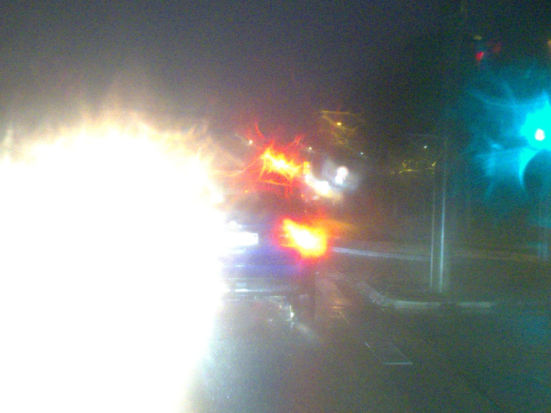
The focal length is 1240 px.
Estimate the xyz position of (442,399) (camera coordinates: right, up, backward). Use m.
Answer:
(1.18, -1.36, -8.79)

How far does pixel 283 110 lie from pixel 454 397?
4444mm

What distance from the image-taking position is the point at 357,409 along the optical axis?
839 centimetres

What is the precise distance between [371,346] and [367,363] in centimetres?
123

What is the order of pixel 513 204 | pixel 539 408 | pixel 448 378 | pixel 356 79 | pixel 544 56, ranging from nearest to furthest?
1. pixel 539 408
2. pixel 448 378
3. pixel 544 56
4. pixel 513 204
5. pixel 356 79

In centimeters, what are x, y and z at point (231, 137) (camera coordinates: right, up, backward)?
(-44, 69, -1238)

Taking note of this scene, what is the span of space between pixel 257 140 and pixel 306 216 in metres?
0.91

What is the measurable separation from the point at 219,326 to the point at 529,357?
10.1 ft

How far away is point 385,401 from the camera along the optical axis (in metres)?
8.77

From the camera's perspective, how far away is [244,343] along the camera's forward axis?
12175mm

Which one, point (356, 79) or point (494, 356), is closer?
point (494, 356)

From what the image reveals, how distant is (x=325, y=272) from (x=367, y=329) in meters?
0.88

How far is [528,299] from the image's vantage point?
16045 millimetres

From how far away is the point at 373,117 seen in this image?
65.5 m

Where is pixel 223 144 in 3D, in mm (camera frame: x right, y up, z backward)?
(-524, 612, -12353)

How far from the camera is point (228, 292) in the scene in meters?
12.3

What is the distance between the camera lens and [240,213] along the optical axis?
485 inches

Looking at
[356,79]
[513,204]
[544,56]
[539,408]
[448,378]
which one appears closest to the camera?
[539,408]

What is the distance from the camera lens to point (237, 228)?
12.3m

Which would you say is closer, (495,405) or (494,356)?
(495,405)

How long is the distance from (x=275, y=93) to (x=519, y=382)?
13.1 ft

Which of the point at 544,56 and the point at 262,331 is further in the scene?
the point at 544,56

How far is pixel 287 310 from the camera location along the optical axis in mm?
12389
